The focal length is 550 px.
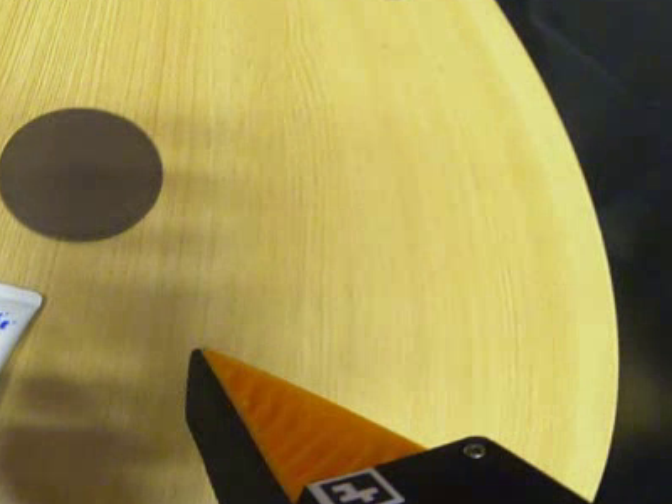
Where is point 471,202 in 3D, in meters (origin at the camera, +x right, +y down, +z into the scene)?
(0.090, -0.029, 0.342)

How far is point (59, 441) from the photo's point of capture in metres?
0.192

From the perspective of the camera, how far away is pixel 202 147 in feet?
0.912

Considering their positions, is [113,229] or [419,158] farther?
[419,158]

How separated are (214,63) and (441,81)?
0.577ft

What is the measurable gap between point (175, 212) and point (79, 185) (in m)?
0.050

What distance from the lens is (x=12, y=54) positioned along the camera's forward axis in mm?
255

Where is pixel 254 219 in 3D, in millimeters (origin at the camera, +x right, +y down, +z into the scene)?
(-42, -19, 273)

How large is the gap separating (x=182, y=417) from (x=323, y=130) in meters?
0.195

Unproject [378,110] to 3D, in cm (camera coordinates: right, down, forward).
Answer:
(3.2, -9.9, 34.4)

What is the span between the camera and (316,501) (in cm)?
9.0

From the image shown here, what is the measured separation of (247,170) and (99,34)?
0.460ft

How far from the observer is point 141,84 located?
0.924 ft

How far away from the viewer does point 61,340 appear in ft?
0.683

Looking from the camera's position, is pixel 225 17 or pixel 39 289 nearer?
pixel 39 289

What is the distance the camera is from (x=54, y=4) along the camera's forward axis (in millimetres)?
285

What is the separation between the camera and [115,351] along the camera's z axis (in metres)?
0.218

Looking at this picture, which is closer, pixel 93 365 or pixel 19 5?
pixel 93 365

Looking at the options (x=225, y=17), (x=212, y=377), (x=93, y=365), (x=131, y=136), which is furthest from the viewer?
(x=225, y=17)

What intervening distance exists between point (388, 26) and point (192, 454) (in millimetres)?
355

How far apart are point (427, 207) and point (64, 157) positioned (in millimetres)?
211

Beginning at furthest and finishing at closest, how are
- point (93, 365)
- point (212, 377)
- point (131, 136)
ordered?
point (131, 136) → point (93, 365) → point (212, 377)

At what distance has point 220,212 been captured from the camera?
266 mm
